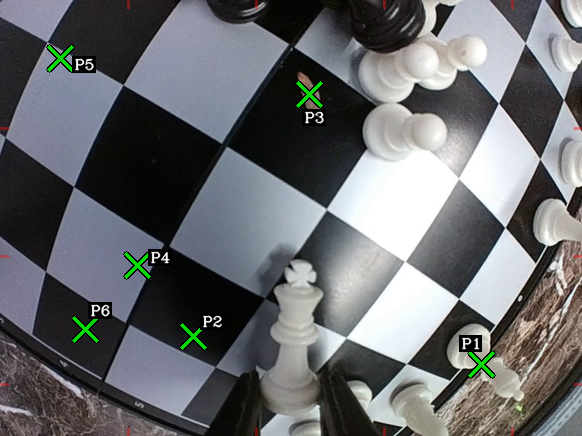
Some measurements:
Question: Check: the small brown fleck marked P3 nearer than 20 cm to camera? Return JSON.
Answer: {"result": true}

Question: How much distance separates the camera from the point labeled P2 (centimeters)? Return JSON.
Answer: {"result_cm": 9.1}

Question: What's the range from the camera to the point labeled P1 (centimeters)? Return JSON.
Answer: {"result_cm": 9.1}

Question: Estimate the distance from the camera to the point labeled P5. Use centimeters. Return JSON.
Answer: {"result_cm": 6.5}

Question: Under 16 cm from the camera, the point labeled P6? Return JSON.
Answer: {"result": true}

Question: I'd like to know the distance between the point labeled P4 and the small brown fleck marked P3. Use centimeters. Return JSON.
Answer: {"result_cm": 6.7}

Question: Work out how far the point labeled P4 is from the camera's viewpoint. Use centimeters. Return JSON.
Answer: {"result_cm": 8.3}

